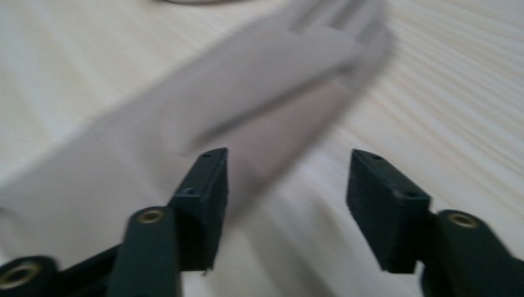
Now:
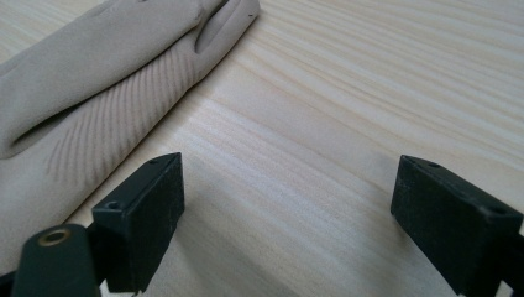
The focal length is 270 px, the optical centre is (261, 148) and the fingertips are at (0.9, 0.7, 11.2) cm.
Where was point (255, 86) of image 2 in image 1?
[386, 122]
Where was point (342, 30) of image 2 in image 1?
[472, 78]
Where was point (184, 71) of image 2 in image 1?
[332, 102]
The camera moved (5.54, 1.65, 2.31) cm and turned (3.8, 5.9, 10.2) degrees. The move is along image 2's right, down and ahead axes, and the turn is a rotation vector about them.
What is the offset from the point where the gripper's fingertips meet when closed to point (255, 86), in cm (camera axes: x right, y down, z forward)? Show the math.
In image 1: (386, 122)
Lens distortion: small
Without the rotation = (386, 122) rotated by (-3.8, -5.9, -10.2) degrees = (348, 122)
Disparity in x = 348 - 255 = 93 px
Pixels from centre = 348 - 261 = 87 px
Depth = (focal length * move right - pixels from centre * move ahead) / disparity = (270 * 5.54 - 87 * 2.31) / 93 = (1495.8 - 200.97) / 93 = 1294.83 / 93 = 13.9 cm
Right of the camera = (x - centre x) * depth / focal length = (255 - 261) * 13.9 / 270 = -0.3 cm
Down from the camera = (y - centre y) * depth / focal length = (86 - 148) * 13.9 / 270 = -3.2 cm
From the fingertips = (right, down, depth) - fingertips = (-0.3, -3.2, 13.9) - (0.9, 0.7, 11.2) = (-1.2, -3.9, 2.7) cm
Is that point where the fingertips would close? no
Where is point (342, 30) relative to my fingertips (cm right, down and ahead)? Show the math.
In image 1: (472, 78)
Lens distortion: small
Without the rotation = (472, 78) rotated by (-3.8, -5.9, -10.2) degrees = (415, 70)
Disparity in x = 415 - 342 = 73 px
Pixels from centre = 415 - 261 = 154 px
Depth = (focal length * move right - pixels from centre * move ahead) / disparity = (270 * 5.54 - 154 * 2.31) / 73 = (1495.8 - 355.74) / 73 = 1140.06 / 73 = 15.6 cm
Right of the camera = (x - centre x) * depth / focal length = (342 - 261) * 15.6 / 270 = 4.7 cm
Down from the camera = (y - centre y) * depth / focal length = (30 - 148) * 15.6 / 270 = -6.8 cm
From the fingertips = (right, down, depth) - fingertips = (4.7, -6.8, 15.6) - (0.9, 0.7, 11.2) = (3.8, -7.5, 4.4) cm
Is that point where the fingertips would close? no
